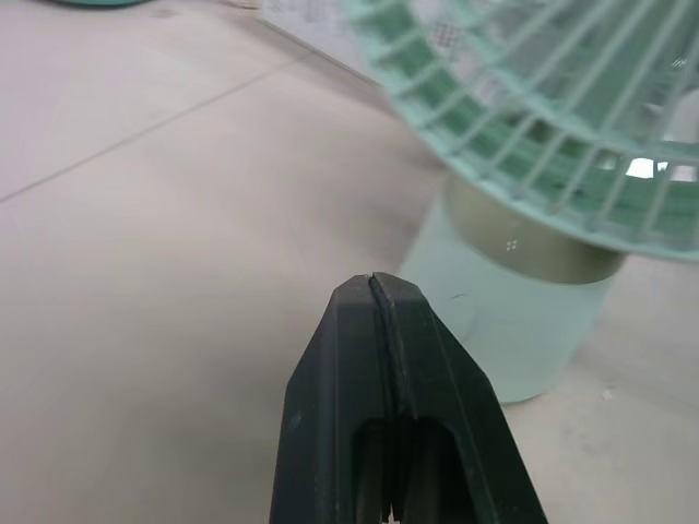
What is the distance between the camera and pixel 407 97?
103 mm

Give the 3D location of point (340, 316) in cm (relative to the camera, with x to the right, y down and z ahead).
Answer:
(-0.2, 0.9, 7.3)

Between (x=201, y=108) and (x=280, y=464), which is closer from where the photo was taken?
(x=280, y=464)

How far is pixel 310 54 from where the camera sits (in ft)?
1.361

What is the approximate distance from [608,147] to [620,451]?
14.2 centimetres

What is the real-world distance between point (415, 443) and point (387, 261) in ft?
0.521

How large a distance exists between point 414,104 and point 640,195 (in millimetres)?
56

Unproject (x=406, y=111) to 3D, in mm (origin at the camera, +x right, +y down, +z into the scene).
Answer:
(14, -36, 102)

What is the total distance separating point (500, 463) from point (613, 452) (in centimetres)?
15.5

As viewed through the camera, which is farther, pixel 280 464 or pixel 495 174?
pixel 495 174

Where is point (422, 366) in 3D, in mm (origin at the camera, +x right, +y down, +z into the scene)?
(11, 15, 63)

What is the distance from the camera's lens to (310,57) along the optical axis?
410 millimetres

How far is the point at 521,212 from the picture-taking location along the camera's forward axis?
100 millimetres

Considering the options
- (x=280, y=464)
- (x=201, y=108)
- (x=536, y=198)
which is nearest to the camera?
(x=280, y=464)

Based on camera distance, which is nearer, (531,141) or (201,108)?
(531,141)

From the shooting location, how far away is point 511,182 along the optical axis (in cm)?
10.1

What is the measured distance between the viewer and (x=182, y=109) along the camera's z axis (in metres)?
0.306

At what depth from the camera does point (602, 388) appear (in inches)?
7.64

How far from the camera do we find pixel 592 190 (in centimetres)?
9.9

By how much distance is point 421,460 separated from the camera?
0.198 feet

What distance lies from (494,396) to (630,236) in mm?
58

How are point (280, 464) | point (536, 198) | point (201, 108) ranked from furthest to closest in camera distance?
point (201, 108), point (536, 198), point (280, 464)

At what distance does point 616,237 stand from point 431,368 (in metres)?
0.061
